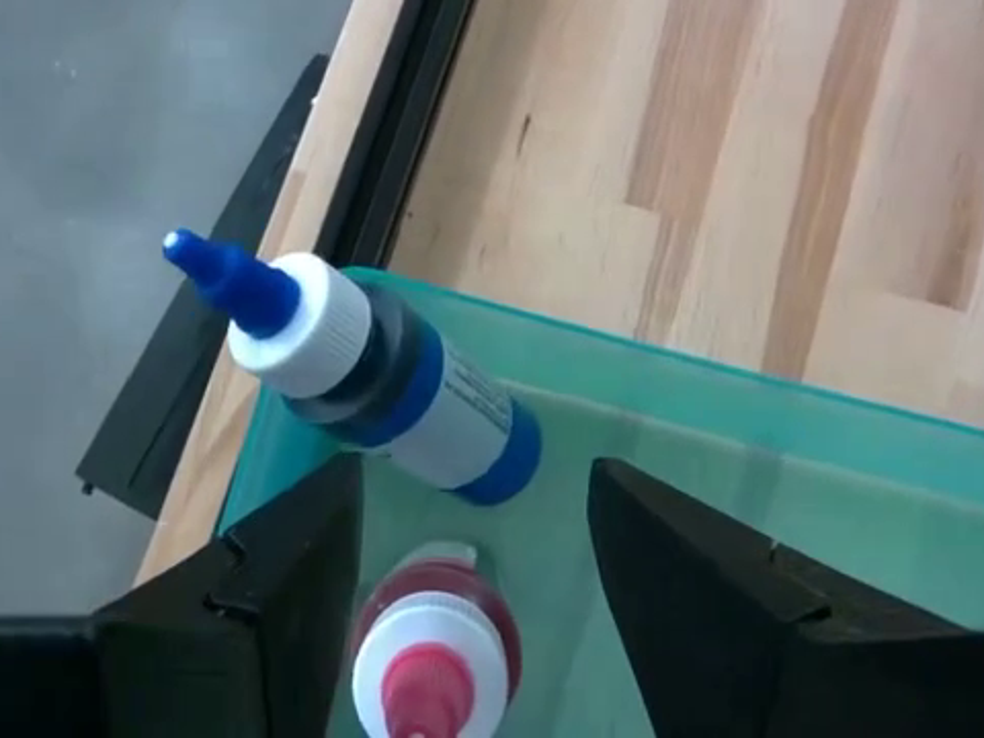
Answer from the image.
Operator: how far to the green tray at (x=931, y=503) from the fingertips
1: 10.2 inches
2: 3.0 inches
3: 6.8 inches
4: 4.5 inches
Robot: 3
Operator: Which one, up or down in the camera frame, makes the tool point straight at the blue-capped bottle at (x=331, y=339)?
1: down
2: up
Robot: 2
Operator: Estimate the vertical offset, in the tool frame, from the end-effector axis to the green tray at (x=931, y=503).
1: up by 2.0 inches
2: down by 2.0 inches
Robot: 2
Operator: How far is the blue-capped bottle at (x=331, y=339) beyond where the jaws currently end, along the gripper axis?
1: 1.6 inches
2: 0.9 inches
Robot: 2
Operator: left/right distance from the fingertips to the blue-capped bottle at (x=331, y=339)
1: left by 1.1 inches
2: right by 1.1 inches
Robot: 1
